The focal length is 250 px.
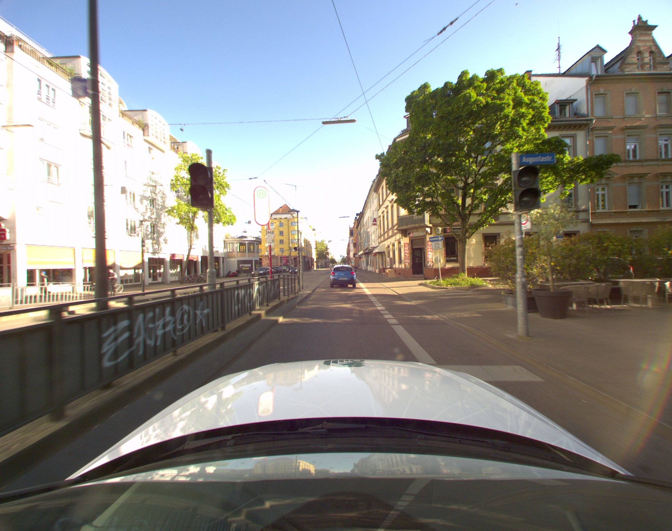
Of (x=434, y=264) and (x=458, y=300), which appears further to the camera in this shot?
(x=434, y=264)

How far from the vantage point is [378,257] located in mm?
38112

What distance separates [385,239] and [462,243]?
48.5 feet

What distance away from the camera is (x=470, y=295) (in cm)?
1124

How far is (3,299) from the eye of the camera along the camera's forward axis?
914 centimetres

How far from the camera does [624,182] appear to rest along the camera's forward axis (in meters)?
19.6

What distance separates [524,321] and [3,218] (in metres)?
27.5

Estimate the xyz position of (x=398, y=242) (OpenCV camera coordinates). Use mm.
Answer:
(5382, -2000, 23298)

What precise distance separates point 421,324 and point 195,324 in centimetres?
505

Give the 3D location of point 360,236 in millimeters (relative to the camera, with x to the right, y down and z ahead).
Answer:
(5575, -7846, 71901)

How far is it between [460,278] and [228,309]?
13998mm

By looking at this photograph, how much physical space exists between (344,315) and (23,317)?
10.5 meters

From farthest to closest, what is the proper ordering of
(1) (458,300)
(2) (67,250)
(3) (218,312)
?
(2) (67,250)
(1) (458,300)
(3) (218,312)

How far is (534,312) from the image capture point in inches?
272

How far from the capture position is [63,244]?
18.4 metres

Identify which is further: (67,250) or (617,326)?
(67,250)

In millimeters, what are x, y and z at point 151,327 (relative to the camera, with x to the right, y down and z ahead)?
(-2367, 780, 3145)

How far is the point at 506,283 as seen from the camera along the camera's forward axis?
342 inches

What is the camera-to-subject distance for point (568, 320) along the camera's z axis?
5875 millimetres

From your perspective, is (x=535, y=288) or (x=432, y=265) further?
(x=432, y=265)

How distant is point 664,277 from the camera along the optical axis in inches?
304

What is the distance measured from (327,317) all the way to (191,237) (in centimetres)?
3353

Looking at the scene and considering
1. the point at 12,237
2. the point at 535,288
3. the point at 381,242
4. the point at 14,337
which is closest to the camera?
the point at 14,337
